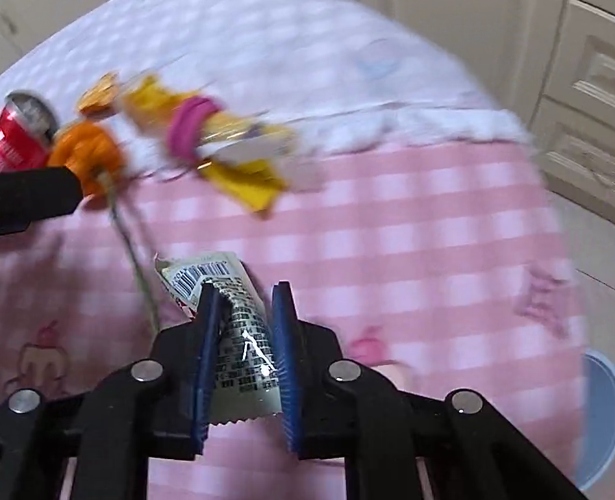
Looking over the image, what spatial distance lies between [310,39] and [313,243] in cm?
13.1

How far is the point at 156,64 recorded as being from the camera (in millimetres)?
235

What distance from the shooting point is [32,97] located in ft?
0.647

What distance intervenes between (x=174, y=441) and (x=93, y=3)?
129.9cm

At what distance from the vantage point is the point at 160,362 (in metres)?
0.087

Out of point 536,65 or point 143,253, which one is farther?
point 536,65

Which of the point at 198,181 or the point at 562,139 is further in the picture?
the point at 562,139

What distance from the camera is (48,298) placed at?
179 mm

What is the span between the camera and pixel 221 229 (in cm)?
17.8

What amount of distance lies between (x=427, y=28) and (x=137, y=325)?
2.465 feet

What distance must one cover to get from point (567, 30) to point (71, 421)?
0.749 metres

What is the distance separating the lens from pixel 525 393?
126 mm

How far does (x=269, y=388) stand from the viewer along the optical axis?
0.361 feet

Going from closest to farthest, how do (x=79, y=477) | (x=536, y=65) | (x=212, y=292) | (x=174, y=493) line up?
(x=79, y=477) < (x=212, y=292) < (x=174, y=493) < (x=536, y=65)

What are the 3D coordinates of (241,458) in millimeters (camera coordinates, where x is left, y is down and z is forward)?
(22, 80, 136)

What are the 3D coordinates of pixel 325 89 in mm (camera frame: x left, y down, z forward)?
(-11, -82, 197)

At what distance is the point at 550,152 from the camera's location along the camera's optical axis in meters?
0.756

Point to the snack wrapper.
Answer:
(243, 347)
